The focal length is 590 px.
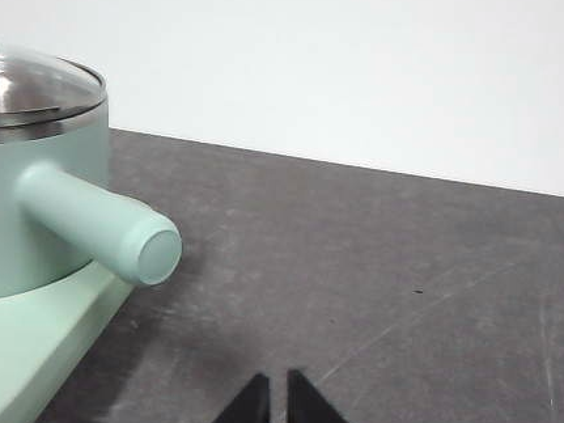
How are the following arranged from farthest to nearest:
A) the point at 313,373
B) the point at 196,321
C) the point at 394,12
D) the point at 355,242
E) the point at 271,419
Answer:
1. the point at 394,12
2. the point at 355,242
3. the point at 196,321
4. the point at 313,373
5. the point at 271,419

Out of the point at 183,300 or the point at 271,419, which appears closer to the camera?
the point at 271,419

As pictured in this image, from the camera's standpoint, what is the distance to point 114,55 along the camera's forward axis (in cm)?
73.6

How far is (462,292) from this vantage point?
0.479m

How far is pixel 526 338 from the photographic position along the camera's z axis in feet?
1.399

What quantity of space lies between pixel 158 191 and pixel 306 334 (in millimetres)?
264

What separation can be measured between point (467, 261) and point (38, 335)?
0.386 meters

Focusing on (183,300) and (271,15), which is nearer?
(183,300)

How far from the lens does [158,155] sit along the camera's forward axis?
0.697 metres

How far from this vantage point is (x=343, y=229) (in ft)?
1.853

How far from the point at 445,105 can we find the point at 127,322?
47.7cm

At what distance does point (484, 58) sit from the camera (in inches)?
26.76

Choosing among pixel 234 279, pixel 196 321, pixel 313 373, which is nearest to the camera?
pixel 313 373

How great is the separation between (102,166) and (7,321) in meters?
0.099

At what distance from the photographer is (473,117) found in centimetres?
70.5

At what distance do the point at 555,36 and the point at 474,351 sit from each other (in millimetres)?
419

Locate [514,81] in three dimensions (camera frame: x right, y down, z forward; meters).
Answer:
(0.263, -0.146, 0.684)

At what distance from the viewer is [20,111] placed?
27.1 centimetres

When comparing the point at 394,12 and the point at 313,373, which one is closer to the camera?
the point at 313,373

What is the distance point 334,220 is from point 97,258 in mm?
357

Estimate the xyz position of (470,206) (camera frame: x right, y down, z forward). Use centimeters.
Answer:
(21.2, -0.6, 67.0)

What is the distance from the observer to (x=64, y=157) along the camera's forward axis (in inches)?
11.58

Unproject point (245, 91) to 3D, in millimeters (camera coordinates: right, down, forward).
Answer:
(-45, -147, 732)
